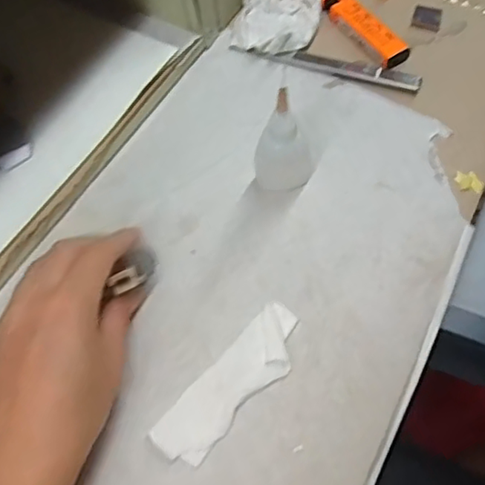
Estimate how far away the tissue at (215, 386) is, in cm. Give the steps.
Endpoints: (297, 318), (165, 456)
True span ≈ 9.9 cm
Span in pixels = √((297 − 165)² + (456 − 318)²) = 191 px
Focal length ≈ 590 px
Depth = focal length × true span / span in pixels = 590 × 9.9 / 191 = 30.6 cm
